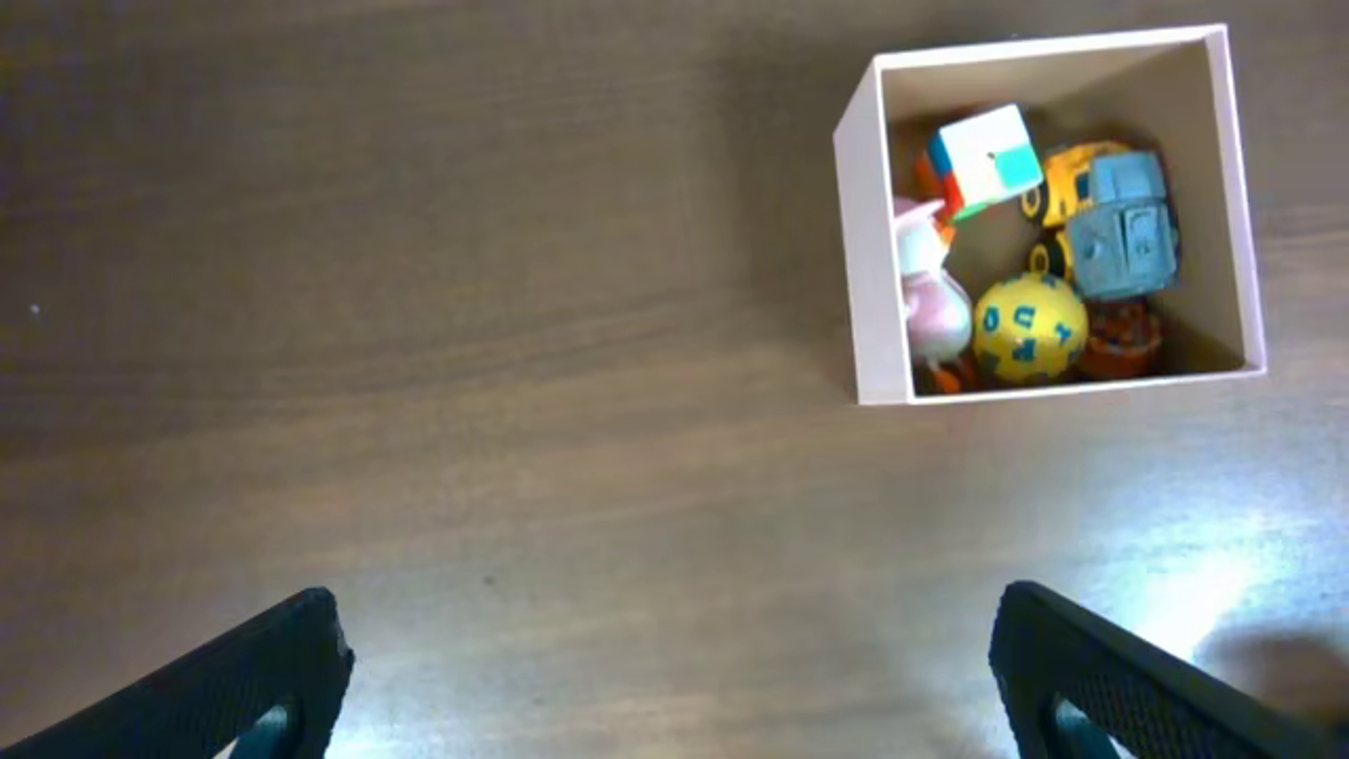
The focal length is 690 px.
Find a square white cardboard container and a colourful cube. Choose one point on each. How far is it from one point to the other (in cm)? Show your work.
Square white cardboard container: at (1135, 81), depth ≈ 40.3 cm
Colourful cube: at (976, 161), depth ≈ 40.9 cm
Difference in the image plane ≈ 10.3 cm
Depth difference = 40.9 − 40.3 = 0.6 cm
Straight-line distance = √(difference in the image plane² + depth difference²) = √(10.3² + 0.6²) = 10.3 cm
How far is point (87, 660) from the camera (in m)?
0.458
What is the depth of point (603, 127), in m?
0.470
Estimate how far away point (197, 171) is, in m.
0.474
